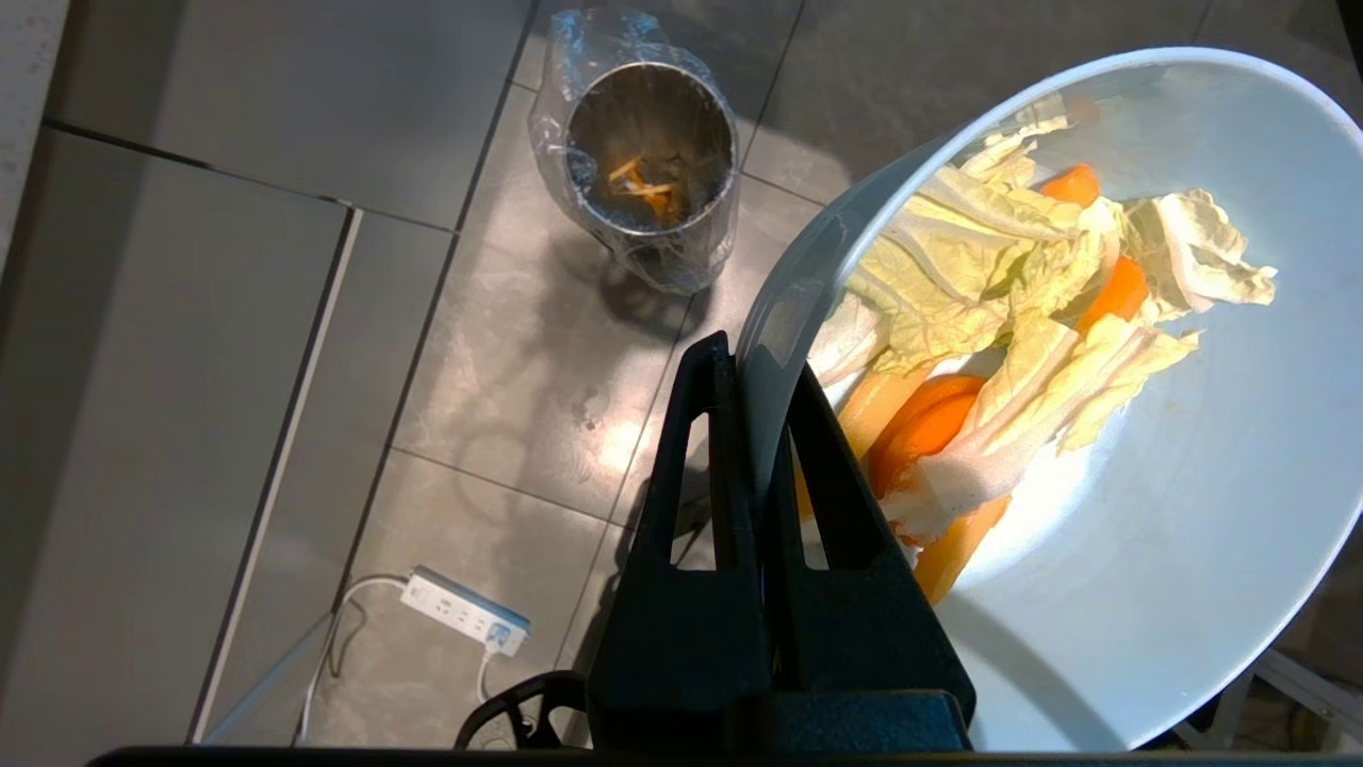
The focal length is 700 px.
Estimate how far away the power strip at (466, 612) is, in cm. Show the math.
Physical size ≈ 21.2 cm
Edge pixels: (407, 582), (523, 641)
Apparent size = sqrt((523 - 407)^2 + (641 - 582)^2) = 130 px
Depth = focal length * physical size / apparent size = 700 * 21.2 / 130 = 114.2 cm
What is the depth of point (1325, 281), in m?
0.13
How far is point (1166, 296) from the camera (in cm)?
12.0
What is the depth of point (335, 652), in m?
1.16
